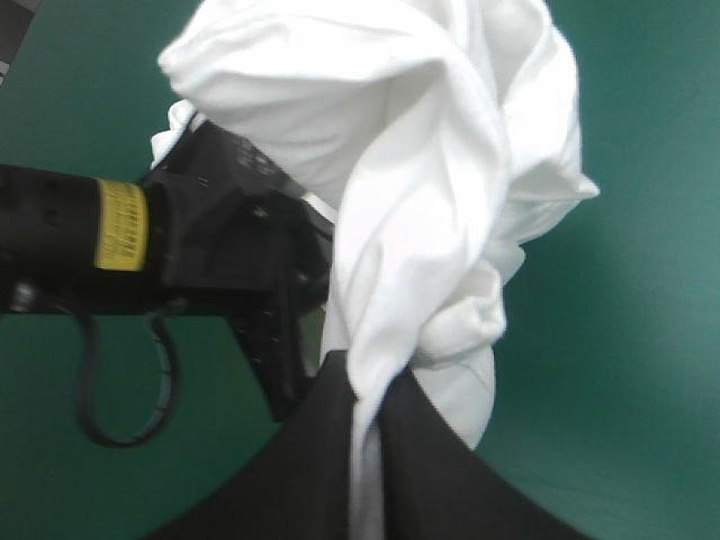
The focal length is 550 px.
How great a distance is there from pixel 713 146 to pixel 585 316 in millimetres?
105

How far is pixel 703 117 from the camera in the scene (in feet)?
0.93

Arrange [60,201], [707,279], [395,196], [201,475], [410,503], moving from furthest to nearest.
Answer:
[201,475] > [707,279] > [60,201] > [395,196] > [410,503]

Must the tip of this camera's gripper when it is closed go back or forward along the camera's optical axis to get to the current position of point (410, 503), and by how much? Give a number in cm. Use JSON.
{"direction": "back", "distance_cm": 5.5}

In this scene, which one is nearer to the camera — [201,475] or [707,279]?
[707,279]

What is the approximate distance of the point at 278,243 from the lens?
0.22 meters

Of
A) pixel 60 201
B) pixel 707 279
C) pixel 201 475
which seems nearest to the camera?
pixel 60 201

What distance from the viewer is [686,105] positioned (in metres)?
0.29

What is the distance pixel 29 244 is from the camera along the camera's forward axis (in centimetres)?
19.3

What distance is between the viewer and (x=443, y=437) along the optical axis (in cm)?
8.4

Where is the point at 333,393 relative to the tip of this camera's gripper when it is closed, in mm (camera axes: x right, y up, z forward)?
(-6, 6, -26)

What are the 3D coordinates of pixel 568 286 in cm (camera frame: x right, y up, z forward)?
(11.1, -2.3, 29.6)

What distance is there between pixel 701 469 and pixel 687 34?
0.22m

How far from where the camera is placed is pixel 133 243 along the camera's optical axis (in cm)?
20.9

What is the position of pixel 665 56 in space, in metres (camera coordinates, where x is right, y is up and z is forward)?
(0.164, 0.100, 0.300)

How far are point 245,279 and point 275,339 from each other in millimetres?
26

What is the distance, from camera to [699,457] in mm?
252

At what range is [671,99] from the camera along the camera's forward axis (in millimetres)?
294

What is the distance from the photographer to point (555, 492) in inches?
10.91

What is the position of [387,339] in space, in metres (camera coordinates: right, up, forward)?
(0.006, -0.019, 0.109)

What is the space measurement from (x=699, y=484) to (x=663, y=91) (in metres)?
0.19

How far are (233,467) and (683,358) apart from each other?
277mm

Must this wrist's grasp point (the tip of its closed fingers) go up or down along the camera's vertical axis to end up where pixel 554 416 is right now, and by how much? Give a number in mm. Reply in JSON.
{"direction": "down", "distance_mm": 56}

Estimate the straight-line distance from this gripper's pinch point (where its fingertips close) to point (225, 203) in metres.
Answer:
0.11

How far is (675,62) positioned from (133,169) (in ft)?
1.39

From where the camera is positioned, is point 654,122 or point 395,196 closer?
point 395,196

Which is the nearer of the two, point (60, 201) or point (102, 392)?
point (60, 201)
